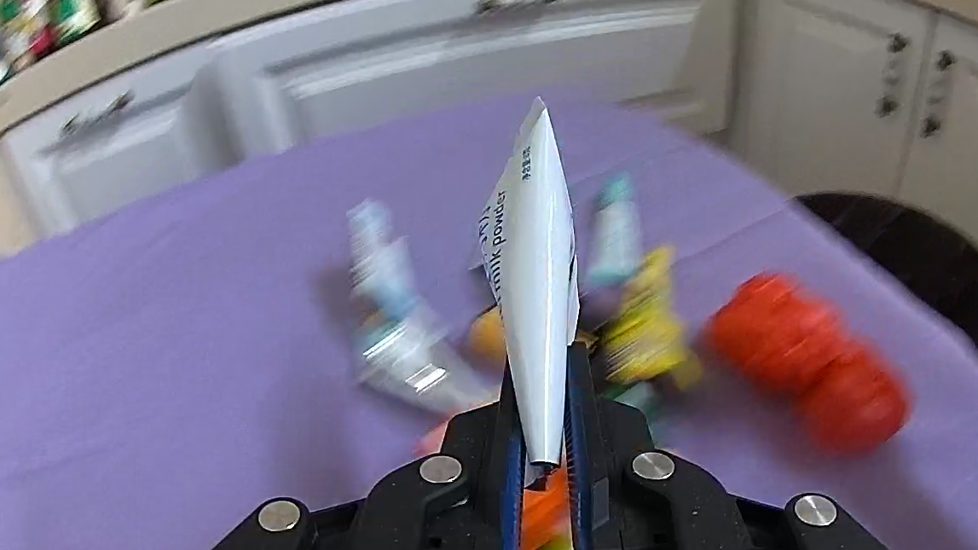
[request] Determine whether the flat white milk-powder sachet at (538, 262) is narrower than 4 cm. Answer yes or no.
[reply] yes
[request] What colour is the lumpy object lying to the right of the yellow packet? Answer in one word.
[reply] Red
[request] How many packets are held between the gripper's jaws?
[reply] One
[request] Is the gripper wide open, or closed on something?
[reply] Closed on something
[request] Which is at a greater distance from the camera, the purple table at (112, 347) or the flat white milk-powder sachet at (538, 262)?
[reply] the purple table
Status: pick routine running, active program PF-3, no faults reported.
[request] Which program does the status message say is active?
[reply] PF-3
